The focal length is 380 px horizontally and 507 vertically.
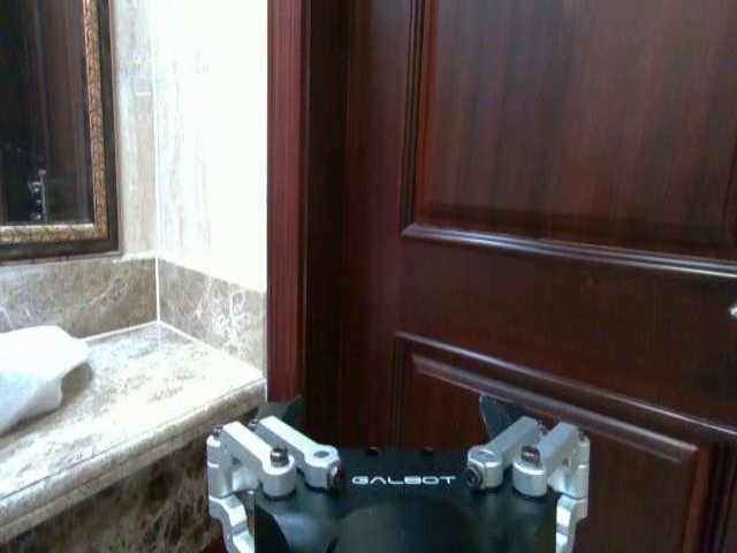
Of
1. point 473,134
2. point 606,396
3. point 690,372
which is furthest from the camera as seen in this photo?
point 473,134

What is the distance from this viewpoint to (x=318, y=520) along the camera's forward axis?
11.7 centimetres

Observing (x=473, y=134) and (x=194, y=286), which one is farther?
(x=194, y=286)

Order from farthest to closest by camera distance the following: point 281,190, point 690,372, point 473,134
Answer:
point 281,190, point 473,134, point 690,372

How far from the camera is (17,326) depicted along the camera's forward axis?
65.2 cm

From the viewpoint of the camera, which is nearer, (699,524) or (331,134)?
(699,524)

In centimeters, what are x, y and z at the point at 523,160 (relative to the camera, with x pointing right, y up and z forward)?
(20.5, 12.3, 51.3)

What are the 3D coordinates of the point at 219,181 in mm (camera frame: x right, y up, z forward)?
(-295, 142, 718)

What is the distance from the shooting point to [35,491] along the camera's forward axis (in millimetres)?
407

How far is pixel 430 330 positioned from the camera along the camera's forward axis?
0.610 metres

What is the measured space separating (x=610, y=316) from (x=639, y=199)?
110mm

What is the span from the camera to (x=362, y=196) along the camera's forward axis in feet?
2.151

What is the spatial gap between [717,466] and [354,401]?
0.511 metres

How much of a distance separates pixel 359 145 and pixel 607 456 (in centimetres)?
50.5

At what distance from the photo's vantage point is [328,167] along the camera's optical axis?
63.4cm

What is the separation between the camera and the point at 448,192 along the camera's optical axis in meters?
0.574

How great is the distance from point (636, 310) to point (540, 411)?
15.6cm

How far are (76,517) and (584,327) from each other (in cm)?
66.1

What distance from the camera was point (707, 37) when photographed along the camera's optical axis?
15.89 inches

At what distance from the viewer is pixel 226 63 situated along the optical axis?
0.687 metres

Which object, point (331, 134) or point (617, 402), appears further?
point (331, 134)

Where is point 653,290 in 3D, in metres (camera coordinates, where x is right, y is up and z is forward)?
(0.334, -0.009, 0.446)

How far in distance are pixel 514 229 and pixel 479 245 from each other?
52 millimetres
